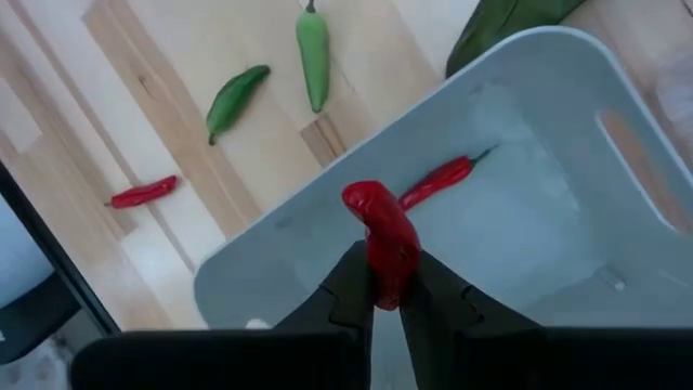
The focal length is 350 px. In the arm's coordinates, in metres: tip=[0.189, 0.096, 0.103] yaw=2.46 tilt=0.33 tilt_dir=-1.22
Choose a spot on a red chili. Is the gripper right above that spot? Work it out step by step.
Red chili: pixel (381, 232)
Going straight down, the gripper lands at: (418, 198)
Offset right in the picture ≈ 0.004 m
Offset up in the picture ≈ 0.015 m (as if seen from straight overhead; perspective puts the point's pixel below the landing spot)
Picture right, in the arm's axes = (cos(yaw), sin(yaw)) = (cos(2.46), sin(2.46)) = (-0.777, 0.630)
Picture up, in the arm's axes = (-sin(yaw), cos(yaw)) = (-0.630, -0.777)
Move = offset right × picture right + offset up × picture up = 0.004 × (-0.777, 0.630) + 0.015 × (-0.630, -0.777) = (-0.013, -0.009) m
Target = tip + move = (0.189, 0.096) + (-0.013, -0.009) = (0.176, 0.087) m
Length of the move = √((-0.013)² + (-0.009)²) = 0.016 m
Lined up (within 0.02 m)? 0.016 < 0.02, so yes
